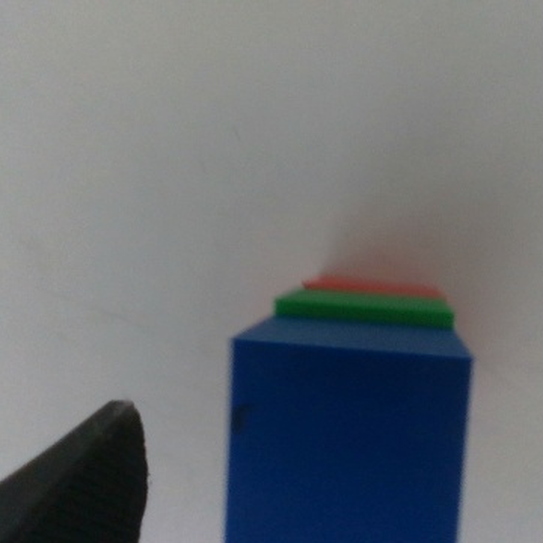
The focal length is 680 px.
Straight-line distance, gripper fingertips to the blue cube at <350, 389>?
It measures 27 millimeters.
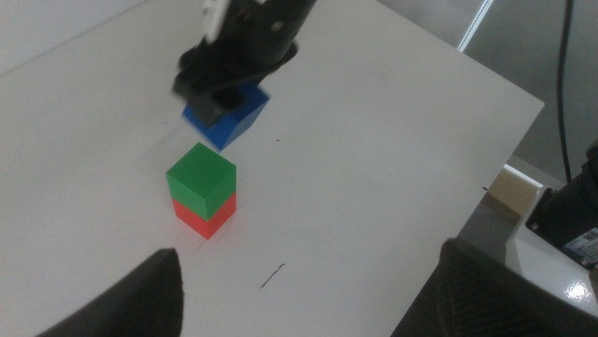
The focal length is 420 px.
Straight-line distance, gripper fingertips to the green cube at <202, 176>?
It measures 317 millimeters.
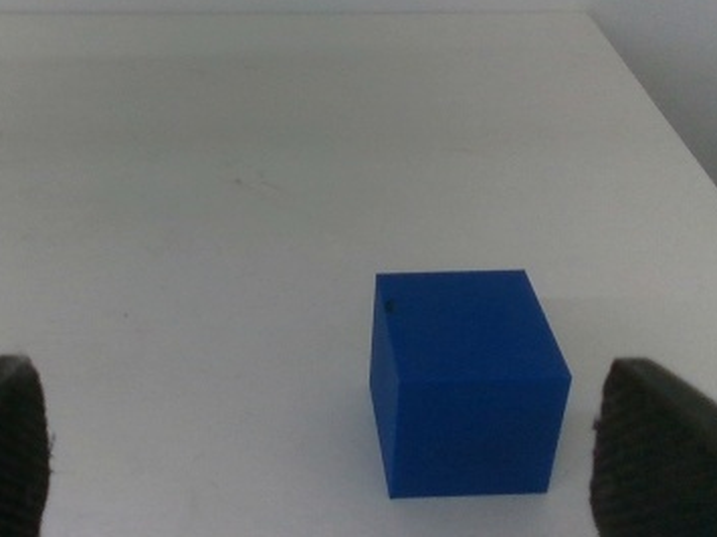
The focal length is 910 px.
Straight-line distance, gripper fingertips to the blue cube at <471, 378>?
It measures 148 millimeters.
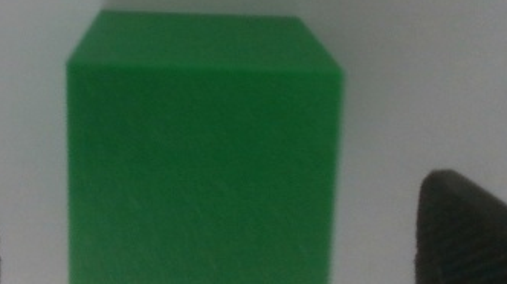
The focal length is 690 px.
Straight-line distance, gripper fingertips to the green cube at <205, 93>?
It measures 23 millimeters.
